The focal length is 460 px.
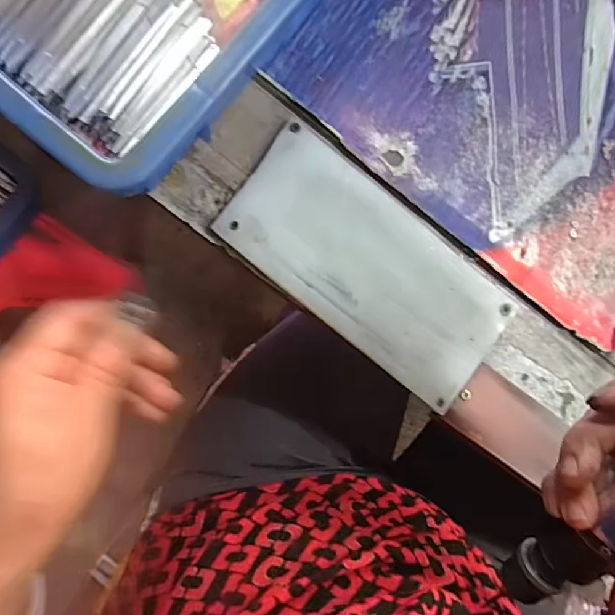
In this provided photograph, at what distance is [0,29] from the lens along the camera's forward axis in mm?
241

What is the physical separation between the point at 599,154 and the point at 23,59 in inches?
15.18

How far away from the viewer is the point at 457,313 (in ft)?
1.04

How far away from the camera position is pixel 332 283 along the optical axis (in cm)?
30.2

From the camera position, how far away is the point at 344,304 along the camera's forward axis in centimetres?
30.4

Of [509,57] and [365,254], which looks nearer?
[365,254]

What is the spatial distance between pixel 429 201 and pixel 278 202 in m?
0.11

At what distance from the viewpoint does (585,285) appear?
336mm

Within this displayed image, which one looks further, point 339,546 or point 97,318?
point 339,546

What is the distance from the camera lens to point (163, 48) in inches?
10.75

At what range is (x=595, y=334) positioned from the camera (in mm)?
334

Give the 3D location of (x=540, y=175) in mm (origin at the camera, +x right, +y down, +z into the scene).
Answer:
(169, -96, 334)

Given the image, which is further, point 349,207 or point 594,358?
point 594,358

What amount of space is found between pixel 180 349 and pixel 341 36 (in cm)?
69.9

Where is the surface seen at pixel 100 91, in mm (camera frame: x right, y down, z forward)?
(-119, -124, 264)

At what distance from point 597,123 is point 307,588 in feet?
1.27

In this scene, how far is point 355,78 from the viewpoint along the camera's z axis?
319 millimetres

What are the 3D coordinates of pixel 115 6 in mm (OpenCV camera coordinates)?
(-106, -166, 254)

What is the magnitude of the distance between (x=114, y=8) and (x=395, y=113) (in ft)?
0.60

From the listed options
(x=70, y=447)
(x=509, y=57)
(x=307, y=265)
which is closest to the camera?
(x=70, y=447)

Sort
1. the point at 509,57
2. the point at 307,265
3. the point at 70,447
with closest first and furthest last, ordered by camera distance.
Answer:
the point at 70,447 → the point at 307,265 → the point at 509,57

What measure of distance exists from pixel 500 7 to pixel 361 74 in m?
0.12

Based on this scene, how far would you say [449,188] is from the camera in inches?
12.79
